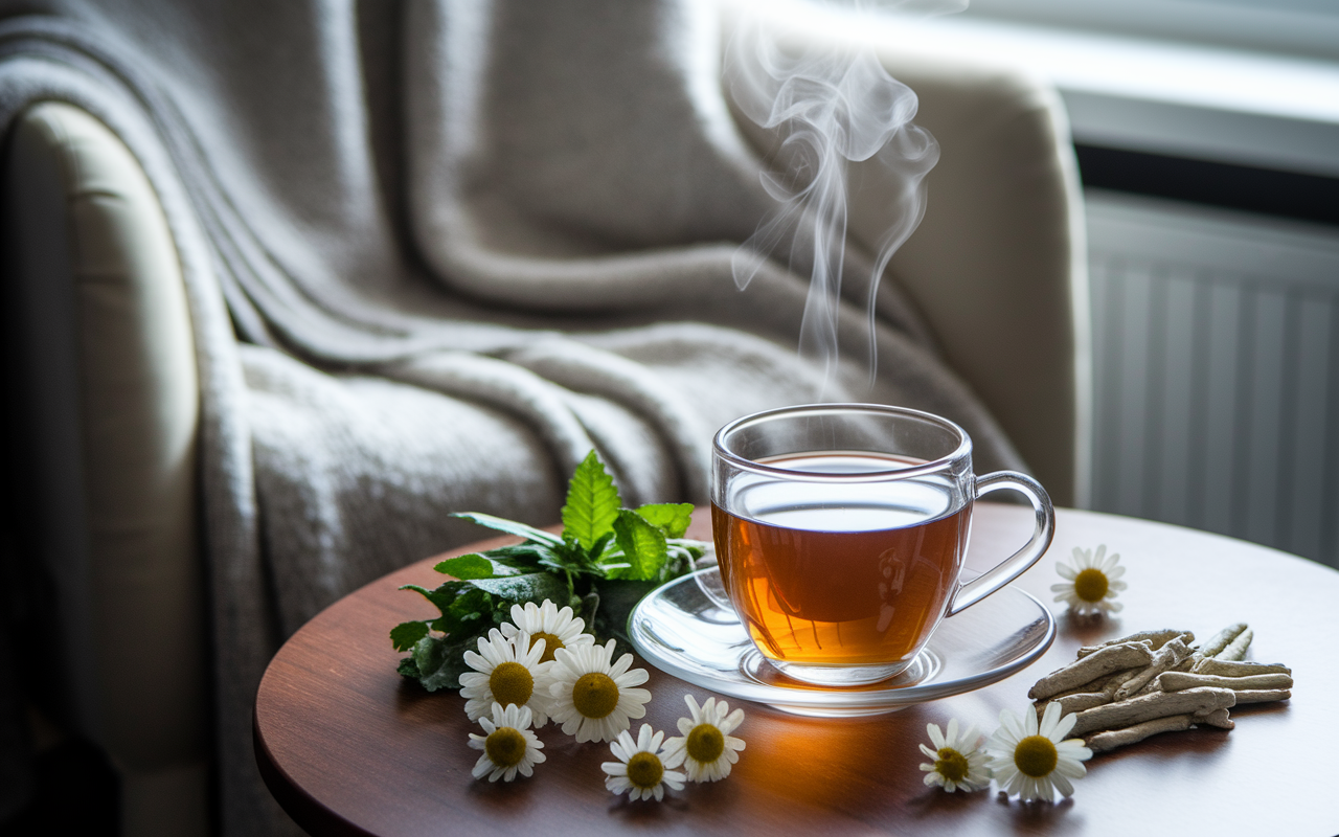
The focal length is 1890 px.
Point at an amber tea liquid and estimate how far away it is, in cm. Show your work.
Location: (840, 560)
Endpoints: (722, 565), (962, 555)
Apparent span = sqrt((962 - 722)**2 + (565 - 555)**2) = 240 px
Real span ~ 7.9 cm
Depth = focal length * real span / apparent span = 1890 * 7.9 / 240 = 62.2 cm
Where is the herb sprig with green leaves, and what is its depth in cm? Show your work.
Location: (552, 573)
Endpoints: (393, 643), (691, 510)
Apparent span = sqrt((691 - 393)**2 + (643 - 510)**2) = 326 px
Real span ~ 12.0 cm
Depth = focal length * real span / apparent span = 1890 * 12.0 / 326 = 69.6 cm
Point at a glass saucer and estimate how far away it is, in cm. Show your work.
Location: (736, 664)
Endpoints: (632, 640), (1038, 656)
Apparent span = sqrt((1038 - 632)**2 + (656 - 640)**2) = 406 px
Real span ~ 14.0 cm
Depth = focal length * real span / apparent span = 1890 * 14.0 / 406 = 65.2 cm
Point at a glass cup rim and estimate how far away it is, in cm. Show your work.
Location: (842, 477)
Endpoints: (711, 443), (971, 443)
Apparent span = 971 - 711 = 260 px
Real span ~ 8.6 cm
Depth = focal length * real span / apparent span = 1890 * 8.6 / 260 = 62.5 cm
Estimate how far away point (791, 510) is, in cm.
62.3
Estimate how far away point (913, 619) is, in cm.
62.5
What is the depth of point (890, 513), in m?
0.614
